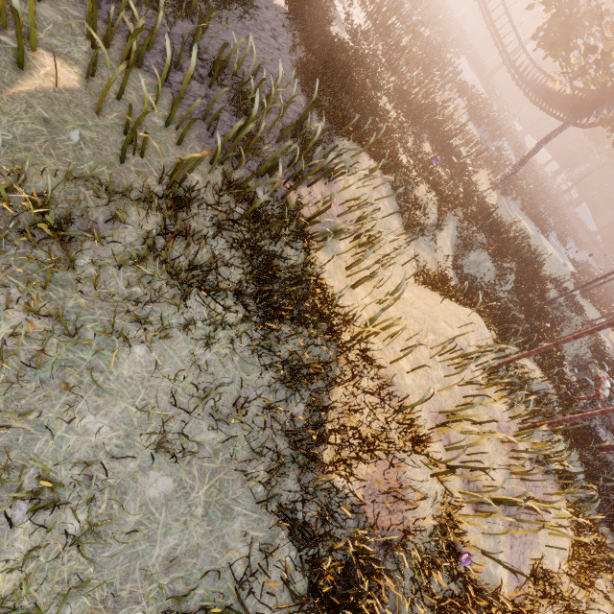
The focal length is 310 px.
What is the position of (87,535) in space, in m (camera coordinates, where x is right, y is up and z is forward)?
(-2.17, -2.26, 3.04)

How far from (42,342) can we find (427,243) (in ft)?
45.6

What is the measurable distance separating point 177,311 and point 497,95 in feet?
192

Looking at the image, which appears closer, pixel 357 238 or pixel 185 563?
pixel 185 563

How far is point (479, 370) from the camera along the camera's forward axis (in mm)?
10273

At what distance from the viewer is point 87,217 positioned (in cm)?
397

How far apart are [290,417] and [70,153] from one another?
508 centimetres

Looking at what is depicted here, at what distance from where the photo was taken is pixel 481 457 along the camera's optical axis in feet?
26.7

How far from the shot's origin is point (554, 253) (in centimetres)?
3191

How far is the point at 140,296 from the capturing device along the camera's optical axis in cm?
377

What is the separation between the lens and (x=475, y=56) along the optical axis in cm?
4512

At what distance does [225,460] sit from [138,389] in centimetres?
161

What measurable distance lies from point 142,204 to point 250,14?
8.85 m

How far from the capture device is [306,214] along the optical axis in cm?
748

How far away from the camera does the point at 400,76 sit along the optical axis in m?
17.7

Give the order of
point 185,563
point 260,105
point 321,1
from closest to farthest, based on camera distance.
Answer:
point 185,563, point 260,105, point 321,1

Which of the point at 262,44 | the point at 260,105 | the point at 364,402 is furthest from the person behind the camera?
the point at 262,44

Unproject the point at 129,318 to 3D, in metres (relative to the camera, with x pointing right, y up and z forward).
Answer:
(-2.20, -0.15, 3.82)

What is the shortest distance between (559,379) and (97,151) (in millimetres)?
20937

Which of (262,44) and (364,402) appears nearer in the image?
(364,402)

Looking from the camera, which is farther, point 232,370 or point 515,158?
point 515,158

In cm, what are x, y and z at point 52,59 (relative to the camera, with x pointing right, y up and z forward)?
(-376, 364, 453)

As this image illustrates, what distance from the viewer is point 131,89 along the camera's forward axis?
5.28m
